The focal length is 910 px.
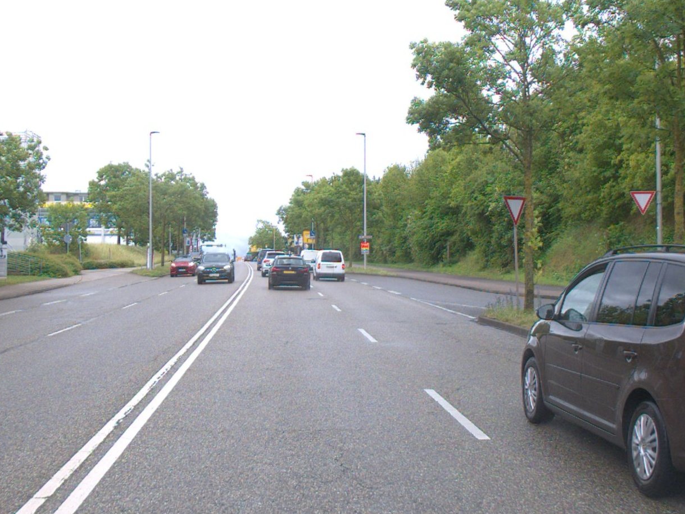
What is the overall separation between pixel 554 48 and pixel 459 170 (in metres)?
39.8

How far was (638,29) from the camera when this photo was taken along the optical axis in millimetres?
12413

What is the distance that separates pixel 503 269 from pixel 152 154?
31562 millimetres

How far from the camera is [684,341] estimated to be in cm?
589

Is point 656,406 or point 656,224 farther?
point 656,224

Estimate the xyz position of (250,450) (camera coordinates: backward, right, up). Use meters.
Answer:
(-7.41, -0.75, -1.51)

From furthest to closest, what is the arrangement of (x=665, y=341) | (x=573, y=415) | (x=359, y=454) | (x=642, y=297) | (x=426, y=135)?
(x=426, y=135) > (x=573, y=415) > (x=359, y=454) > (x=642, y=297) > (x=665, y=341)

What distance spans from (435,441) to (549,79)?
1665 cm

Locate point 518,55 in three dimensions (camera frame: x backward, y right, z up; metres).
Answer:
(-19.99, 3.83, 4.18)

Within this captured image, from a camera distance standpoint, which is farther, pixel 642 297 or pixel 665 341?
pixel 642 297

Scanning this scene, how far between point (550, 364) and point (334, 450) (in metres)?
2.32

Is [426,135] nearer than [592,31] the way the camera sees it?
No

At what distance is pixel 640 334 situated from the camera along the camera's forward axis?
6.37 metres

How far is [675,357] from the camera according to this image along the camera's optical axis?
592cm

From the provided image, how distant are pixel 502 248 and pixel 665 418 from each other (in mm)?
45295

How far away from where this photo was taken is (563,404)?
7.93m

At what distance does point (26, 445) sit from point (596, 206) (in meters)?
33.7

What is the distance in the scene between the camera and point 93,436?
25.6ft

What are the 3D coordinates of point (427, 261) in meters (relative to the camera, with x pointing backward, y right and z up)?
(-70.62, 6.56, -0.34)

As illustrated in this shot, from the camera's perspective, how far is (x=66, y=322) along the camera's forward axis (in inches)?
871

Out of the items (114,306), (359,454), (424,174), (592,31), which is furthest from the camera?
(424,174)

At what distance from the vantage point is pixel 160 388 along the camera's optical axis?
10599mm

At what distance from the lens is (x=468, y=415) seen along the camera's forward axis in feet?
29.7
